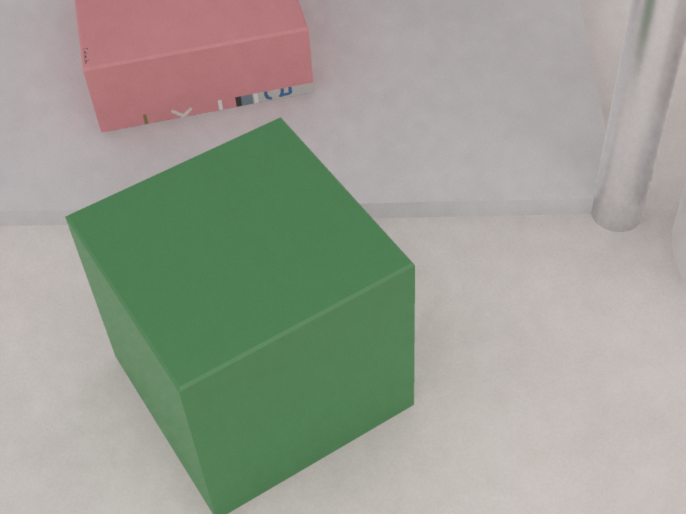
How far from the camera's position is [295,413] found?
0.889ft

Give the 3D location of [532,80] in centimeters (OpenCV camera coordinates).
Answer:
(6.6, -6.2, 37.9)

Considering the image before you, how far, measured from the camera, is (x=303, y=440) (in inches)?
11.11

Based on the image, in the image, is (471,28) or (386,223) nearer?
(386,223)

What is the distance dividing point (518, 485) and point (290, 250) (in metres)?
0.09

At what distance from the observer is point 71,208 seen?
0.35m

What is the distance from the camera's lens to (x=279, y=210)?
269mm

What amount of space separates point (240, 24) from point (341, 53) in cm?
4.7

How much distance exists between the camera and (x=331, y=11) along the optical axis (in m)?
0.41

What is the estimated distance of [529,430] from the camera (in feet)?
0.98

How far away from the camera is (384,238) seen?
262mm

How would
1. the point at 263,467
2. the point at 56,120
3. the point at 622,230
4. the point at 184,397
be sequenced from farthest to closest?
the point at 56,120, the point at 622,230, the point at 263,467, the point at 184,397

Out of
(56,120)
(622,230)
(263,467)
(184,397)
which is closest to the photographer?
(184,397)

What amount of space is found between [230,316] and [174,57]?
13.5 cm

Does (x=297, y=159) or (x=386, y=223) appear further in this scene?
(x=386, y=223)

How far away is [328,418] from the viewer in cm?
28.2

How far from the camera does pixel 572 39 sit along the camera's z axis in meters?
0.39

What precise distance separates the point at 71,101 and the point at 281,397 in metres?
0.17

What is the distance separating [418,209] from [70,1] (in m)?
0.17

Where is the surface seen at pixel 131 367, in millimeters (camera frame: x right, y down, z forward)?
(-58, 30, 296)

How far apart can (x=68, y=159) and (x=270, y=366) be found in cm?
14.8

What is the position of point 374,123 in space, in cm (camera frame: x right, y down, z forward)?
(1.1, -4.5, 36.8)
